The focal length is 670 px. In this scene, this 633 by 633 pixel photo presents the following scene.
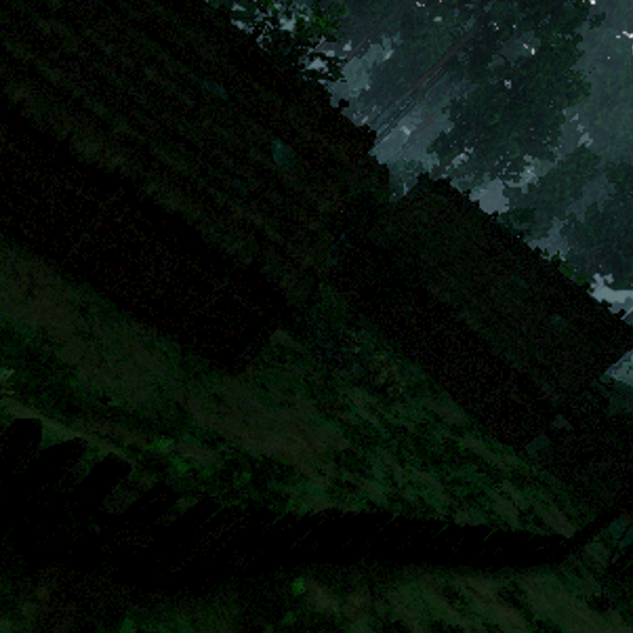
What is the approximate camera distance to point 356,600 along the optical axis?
1180cm

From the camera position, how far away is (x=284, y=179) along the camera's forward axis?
64.0ft

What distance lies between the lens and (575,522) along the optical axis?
92.1 ft

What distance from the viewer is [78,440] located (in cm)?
546

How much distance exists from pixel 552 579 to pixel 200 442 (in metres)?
10.9

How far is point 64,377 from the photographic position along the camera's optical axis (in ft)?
43.4

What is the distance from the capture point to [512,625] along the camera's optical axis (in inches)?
636

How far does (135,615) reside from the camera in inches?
246

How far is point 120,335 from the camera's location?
1680cm

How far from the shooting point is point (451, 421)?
31.8 m

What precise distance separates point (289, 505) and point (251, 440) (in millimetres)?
4960

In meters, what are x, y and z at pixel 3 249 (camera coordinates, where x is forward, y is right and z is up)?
(15.49, -7.86, 1.67)

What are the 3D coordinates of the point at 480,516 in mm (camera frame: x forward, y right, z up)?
(21776, 4378, -5607)

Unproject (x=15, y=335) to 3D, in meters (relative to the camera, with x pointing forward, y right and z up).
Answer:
(13.19, -6.32, -0.39)
